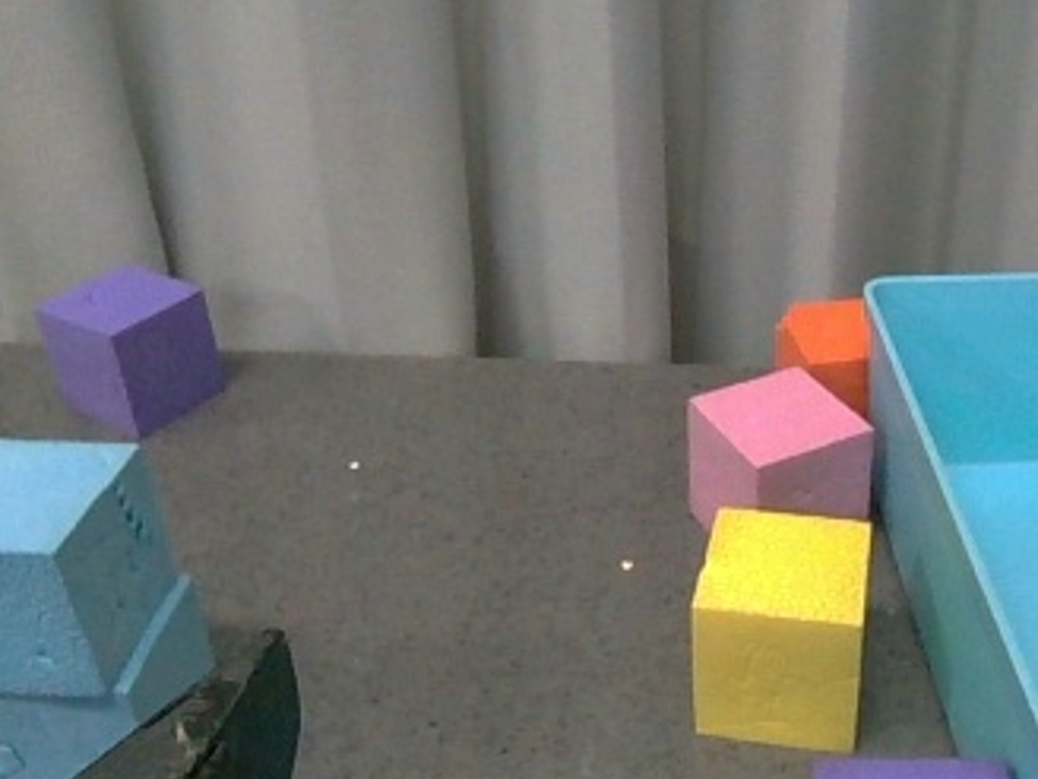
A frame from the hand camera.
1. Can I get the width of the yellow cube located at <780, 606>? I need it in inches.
2.2 in
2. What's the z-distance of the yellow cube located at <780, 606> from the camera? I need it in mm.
429 mm
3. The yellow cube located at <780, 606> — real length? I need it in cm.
8.2 cm
